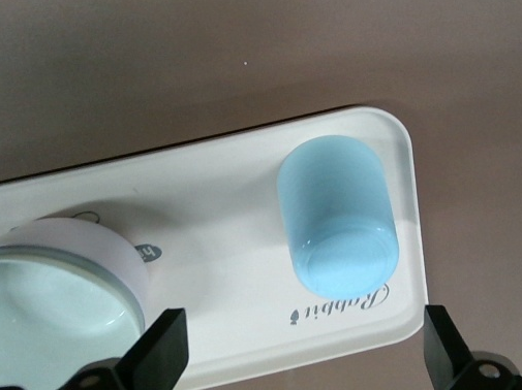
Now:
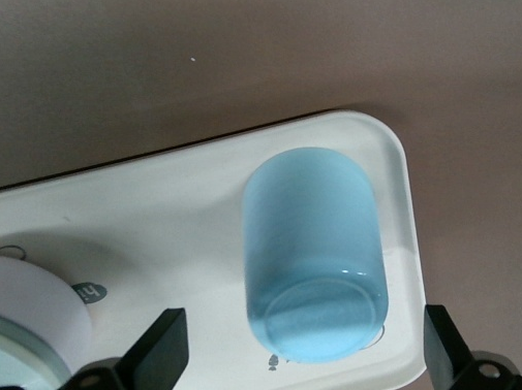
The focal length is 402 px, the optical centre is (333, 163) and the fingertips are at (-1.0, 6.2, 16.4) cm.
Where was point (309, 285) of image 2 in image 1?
[340, 236]
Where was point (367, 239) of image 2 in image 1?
[383, 206]
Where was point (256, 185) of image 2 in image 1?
[291, 165]
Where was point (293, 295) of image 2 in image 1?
[327, 244]
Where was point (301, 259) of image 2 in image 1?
[333, 218]
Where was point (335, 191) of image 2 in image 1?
[357, 170]
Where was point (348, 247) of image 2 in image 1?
[369, 209]
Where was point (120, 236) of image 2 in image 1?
[177, 206]
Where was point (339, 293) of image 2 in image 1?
[363, 242]
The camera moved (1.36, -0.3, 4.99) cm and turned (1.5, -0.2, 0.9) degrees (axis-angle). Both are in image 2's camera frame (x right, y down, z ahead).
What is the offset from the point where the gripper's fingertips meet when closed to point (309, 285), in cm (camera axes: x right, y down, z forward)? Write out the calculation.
Same point in image 1: (340, 236)
Lens distortion: small
Without the rotation = (340, 236) rotated by (-1.5, 0.2, -0.9) degrees = (343, 247)
Shift in y = 247 - 285 = -38 px
Pixels from centre = 247 - 163 = 84 px
Depth = (focal length × move down - pixels from centre × move ahead) / shift = (402 × (-0.3) - 84 × 4.99) / (-38) = (-120.6 - 419.16) / (-38) = -539.76 / (-38) = 14.2 cm
Right of the camera = (x - centre x) × depth / focal length = (309 - 333) × 14.2 / 402 = -0.8 cm
Down from the camera = (y - centre y) × depth / focal length = (285 - 163) × 14.2 / 402 = 4.3 cm
From the fingertips = (right, down, depth) - fingertips = (-0.8, 4.3, 14.2) - (-1.0, 6.2, 16.4) = (0.2, -1.9, -2.2) cm
Would closing now pinch that exact spot? no
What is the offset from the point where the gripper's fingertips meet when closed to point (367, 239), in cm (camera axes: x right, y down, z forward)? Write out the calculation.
Same point in image 1: (383, 206)
Lens distortion: small
Without the rotation = (383, 206) rotated by (-1.5, 0.2, -0.9) degrees = (385, 216)
Shift in y = 216 - 239 = -23 px
Pixels from centre = 216 - 163 = 53 px
Depth = (focal length × move down - pixels from centre × move ahead) / shift = (402 × (-0.3) - 53 × 4.99) / (-23) = (-120.6 - 264.47) / (-23) = -385.07 / (-23) = 16.7 cm
Right of the camera = (x - centre x) × depth / focal length = (367 - 333) × 16.7 / 402 = 1.4 cm
Down from the camera = (y - centre y) × depth / focal length = (239 - 163) × 16.7 / 402 = 3.2 cm
From the fingertips = (right, down, depth) - fingertips = (1.4, 3.2, 16.7) - (-1.0, 6.2, 16.4) = (2.4, -3.0, 0.3) cm
Would closing now pinch that exact spot? no
